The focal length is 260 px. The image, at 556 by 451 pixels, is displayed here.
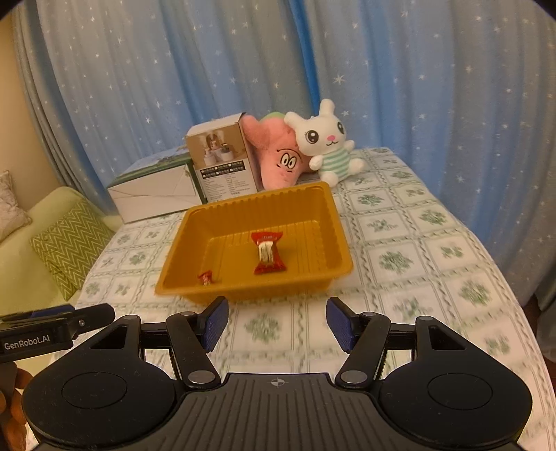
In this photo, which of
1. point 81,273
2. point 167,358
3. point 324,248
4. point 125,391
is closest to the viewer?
point 125,391

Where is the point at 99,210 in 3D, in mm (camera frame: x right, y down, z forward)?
(-1036, -172, 1248)

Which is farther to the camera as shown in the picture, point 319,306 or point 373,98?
point 373,98

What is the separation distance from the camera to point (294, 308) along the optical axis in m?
0.349

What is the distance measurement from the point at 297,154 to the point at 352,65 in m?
0.316

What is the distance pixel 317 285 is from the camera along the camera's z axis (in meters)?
0.341

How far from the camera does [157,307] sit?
0.402 m

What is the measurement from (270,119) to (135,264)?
45.1 cm

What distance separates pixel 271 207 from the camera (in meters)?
0.472

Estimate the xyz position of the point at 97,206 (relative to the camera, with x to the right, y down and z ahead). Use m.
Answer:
(-1.077, -0.199, 1.281)

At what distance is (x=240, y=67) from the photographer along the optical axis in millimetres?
684

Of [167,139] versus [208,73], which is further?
[167,139]

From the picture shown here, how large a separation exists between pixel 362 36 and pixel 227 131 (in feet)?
1.465

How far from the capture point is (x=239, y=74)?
707 millimetres

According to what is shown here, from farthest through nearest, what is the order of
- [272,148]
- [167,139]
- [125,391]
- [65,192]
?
1. [65,192]
2. [167,139]
3. [272,148]
4. [125,391]

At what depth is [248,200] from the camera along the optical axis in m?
0.468

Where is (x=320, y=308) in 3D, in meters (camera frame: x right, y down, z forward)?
(0.057, 0.093, 0.339)

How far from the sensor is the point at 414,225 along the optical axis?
1.358 ft

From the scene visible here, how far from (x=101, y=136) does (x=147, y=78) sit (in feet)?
1.594

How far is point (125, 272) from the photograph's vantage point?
1.610 ft

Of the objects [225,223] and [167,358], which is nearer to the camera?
[167,358]

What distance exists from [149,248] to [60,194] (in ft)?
3.649

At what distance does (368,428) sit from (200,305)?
1.254 feet
